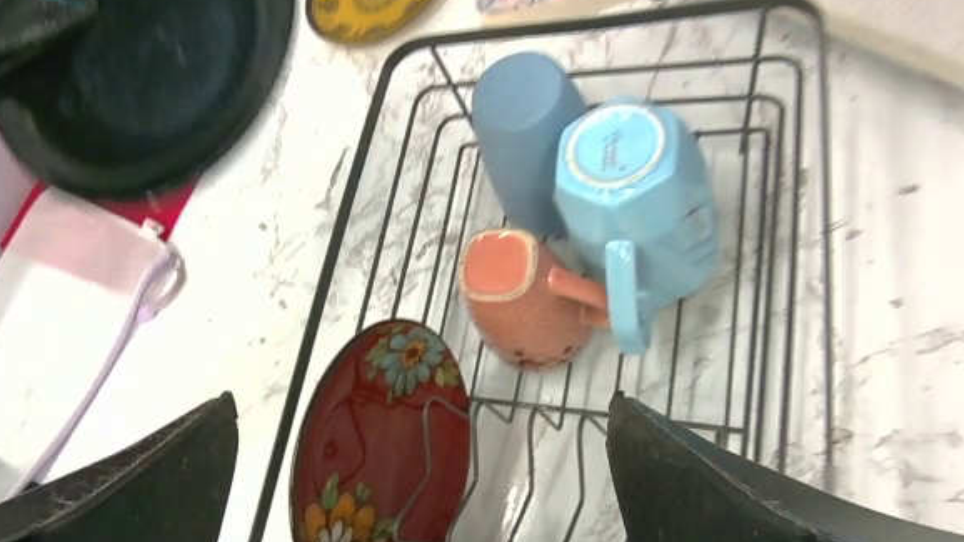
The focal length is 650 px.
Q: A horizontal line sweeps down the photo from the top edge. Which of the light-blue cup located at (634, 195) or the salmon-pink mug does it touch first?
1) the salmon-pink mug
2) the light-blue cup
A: 2
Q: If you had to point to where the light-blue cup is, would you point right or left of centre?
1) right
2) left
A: 1
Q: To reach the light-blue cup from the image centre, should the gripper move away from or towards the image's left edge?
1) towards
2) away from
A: 2
